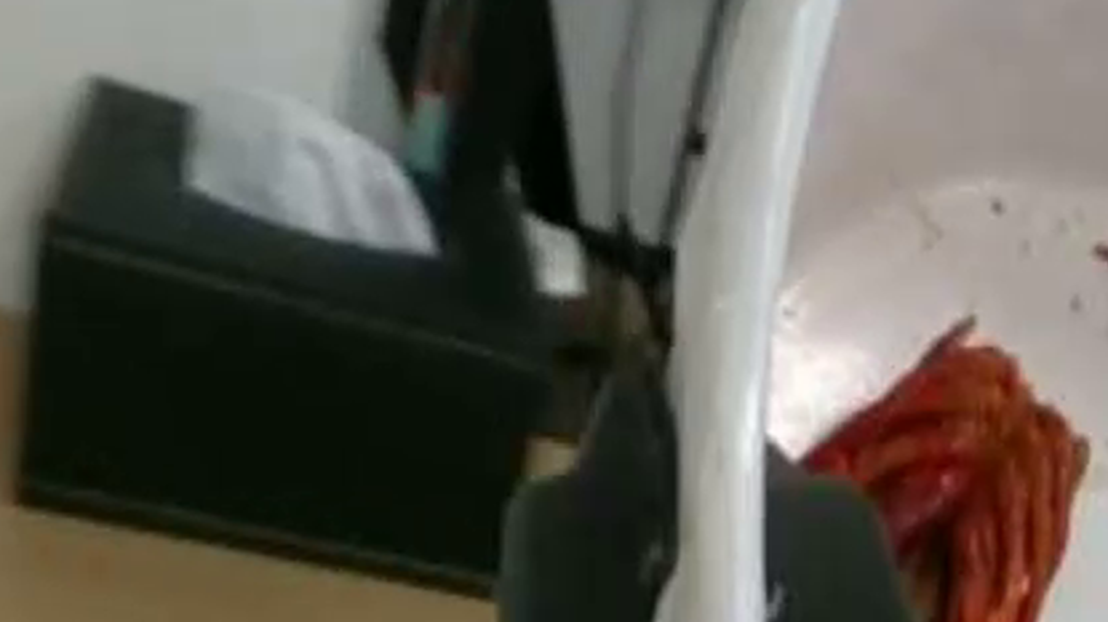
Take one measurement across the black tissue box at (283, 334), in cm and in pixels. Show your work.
Actual size ≈ 19.7 cm
Opposite edges: (36, 286), (544, 386)
Apparent size = sqrt((544 - 36)^2 + (386 - 286)^2) = 518 px
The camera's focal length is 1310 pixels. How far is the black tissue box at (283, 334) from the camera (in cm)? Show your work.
Distance = focal length * actual size / apparent size = 1310 * 19.7 / 518 = 49.8 cm
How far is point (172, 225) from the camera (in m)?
0.508
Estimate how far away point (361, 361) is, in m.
0.516
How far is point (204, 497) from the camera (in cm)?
53.0
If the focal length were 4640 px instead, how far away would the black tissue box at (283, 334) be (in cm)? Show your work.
Distance = focal length * actual size / apparent size = 4640 * 19.7 / 518 = 176.5 cm
